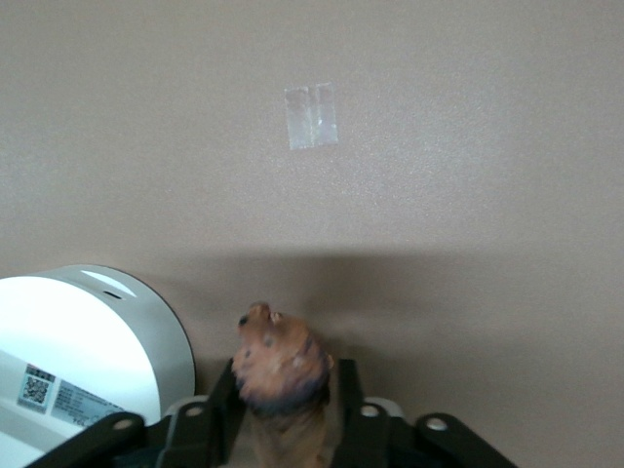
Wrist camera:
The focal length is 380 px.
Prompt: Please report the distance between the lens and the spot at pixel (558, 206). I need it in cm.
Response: Roughly 17.4 cm.

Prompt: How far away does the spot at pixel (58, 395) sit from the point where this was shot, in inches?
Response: It's roughly 6.8 in from the lens.

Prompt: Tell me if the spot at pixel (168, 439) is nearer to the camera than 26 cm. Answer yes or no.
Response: yes

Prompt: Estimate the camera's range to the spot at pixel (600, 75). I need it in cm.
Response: Looks like 16.8 cm.

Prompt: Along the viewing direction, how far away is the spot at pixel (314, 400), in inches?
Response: Its depth is about 5.5 in.

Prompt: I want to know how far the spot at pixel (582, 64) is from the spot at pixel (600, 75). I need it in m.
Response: Close to 0.009 m.

